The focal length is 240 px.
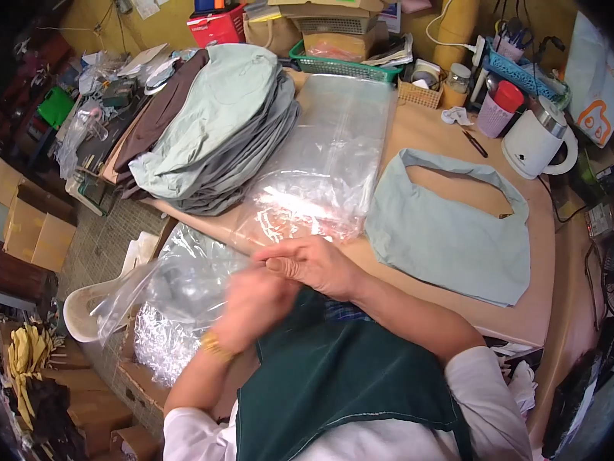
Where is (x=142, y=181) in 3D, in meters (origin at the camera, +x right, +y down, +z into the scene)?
(-0.369, -0.111, 0.427)

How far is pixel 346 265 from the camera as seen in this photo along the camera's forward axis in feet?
0.857

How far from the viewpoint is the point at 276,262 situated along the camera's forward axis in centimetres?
24.0

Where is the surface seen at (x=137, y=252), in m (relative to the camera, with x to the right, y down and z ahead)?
(-0.802, 0.102, 0.903)

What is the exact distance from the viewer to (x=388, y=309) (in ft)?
0.864

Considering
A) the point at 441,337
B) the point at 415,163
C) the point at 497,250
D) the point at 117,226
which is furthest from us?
the point at 117,226

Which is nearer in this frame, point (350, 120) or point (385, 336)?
point (385, 336)

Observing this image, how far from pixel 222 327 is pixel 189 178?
26.3 cm

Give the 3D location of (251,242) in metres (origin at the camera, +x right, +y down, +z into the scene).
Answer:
(-0.111, 0.025, 0.464)

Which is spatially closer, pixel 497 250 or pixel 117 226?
pixel 497 250

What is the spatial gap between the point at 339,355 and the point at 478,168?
48.1cm

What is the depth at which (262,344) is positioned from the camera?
0.446m

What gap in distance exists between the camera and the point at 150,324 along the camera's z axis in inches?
22.97

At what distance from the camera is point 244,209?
0.477 m

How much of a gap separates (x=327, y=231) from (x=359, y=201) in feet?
0.301

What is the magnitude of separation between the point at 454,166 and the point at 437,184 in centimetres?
6.6

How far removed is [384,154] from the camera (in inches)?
19.13

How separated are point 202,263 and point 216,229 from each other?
0.754ft

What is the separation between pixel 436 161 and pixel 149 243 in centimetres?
113.5

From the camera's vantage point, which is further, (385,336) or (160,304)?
(160,304)

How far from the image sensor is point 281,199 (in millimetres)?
472

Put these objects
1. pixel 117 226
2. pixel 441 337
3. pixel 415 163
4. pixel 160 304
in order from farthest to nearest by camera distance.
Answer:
1. pixel 117 226
2. pixel 160 304
3. pixel 415 163
4. pixel 441 337

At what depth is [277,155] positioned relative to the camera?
50.4 cm
